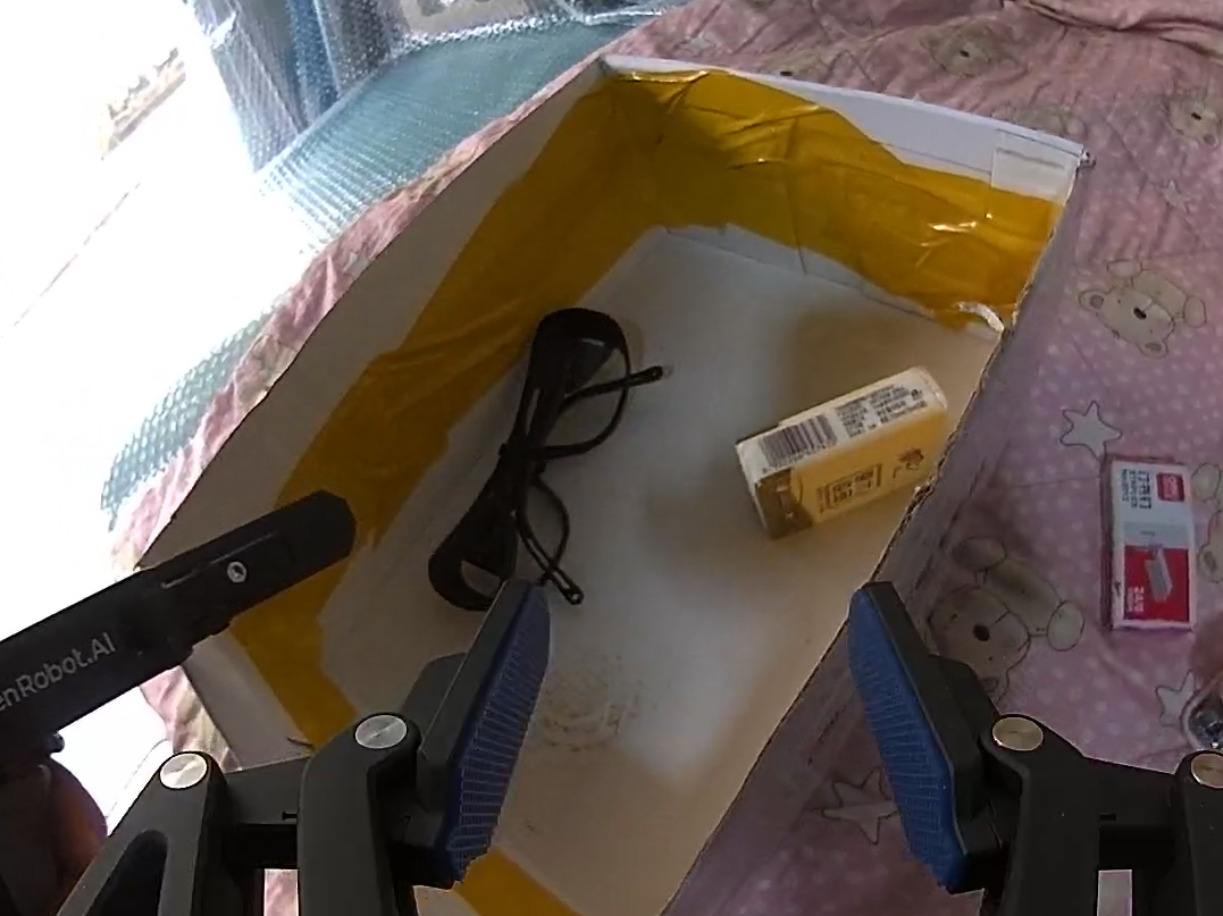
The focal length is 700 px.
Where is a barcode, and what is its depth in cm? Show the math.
Pixel: (798, 438)
Endpoints: (763, 456), (832, 426)
Size in the image = sqrt((832 - 763)^2 + (456 - 426)^2) = 75 px
Real size: about 2.6 cm
Distance from the camera = focal length * real size / size in the image = 700 * 2.6 / 75 = 24.3 cm
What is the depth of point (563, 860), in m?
0.225
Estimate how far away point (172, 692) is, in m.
0.305
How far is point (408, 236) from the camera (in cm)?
26.1
